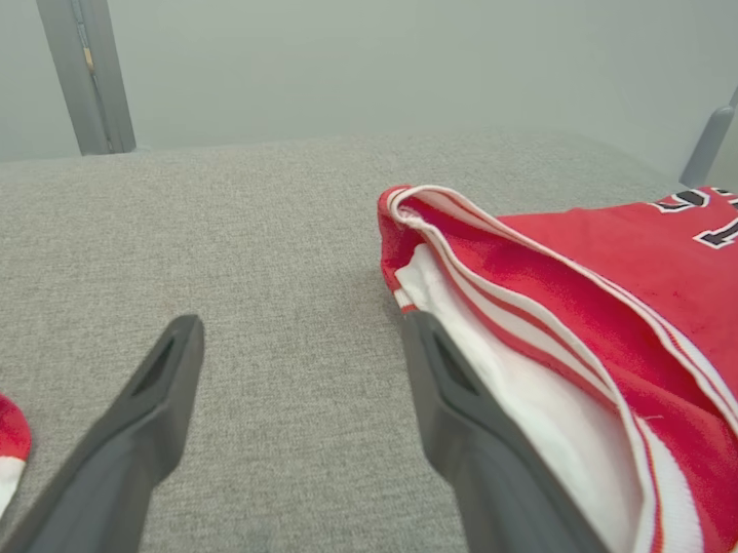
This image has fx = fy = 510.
**Question:** Pick the farther one: the spot at pixel 223,404 or the spot at pixel 247,250.
**Answer:** The spot at pixel 247,250

**Question:** Tell me which of the spot at pixel 122,525 and the spot at pixel 558,73 is more distant from the lens.
**Answer:** The spot at pixel 558,73

**Question:** How far is the spot at pixel 156,294 from the spot at pixel 541,532?
**Answer:** Roughly 19.3 cm

**Question:** What's the distance from my viewpoint to the spot at pixel 156,294?
**Answer:** Roughly 21.7 cm

**Question:** Measured from the camera, is the spot at pixel 553,257 farther than the spot at pixel 541,532? Reply YES or NO.
**Answer:** YES

